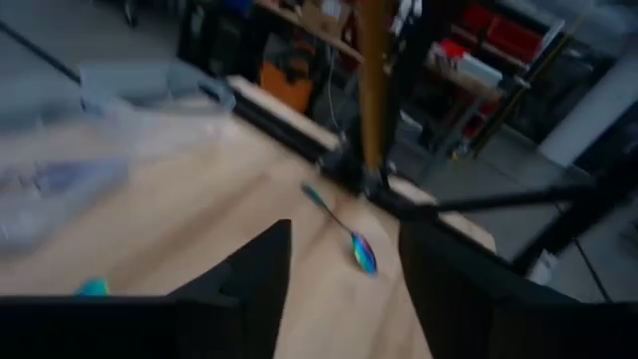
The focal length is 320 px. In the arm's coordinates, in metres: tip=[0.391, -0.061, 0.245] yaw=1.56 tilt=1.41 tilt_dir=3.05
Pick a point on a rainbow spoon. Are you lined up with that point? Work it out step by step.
Rainbow spoon: at (362, 249)
Where the gripper would land, going straight down: below the image
Gap right in the image ≈ 0.173 m
Gap up in the image ≈ 0.294 m
Image right, in the arm's axes = (cos(yaw), sin(yaw)) = (cos(1.56), sin(1.56)) = (0.011, 1.000)
Image up, in the arm's axes = (-sin(yaw), cos(yaw)) = (-1.000, 0.011)
Move = gap right × image right + gap up × image up = 0.173 × (0.011, 1.000) + 0.294 × (-1.000, 0.011) = (-0.292, 0.176) m
Target = tip + move = (0.391, -0.061) + (-0.292, 0.176) = (0.099, 0.115) m
Distance to move = √((-0.292)² + 0.176²) = 0.341 m
Lined up (within 0.02 m)? 0.341 ≥ 0.02, so no
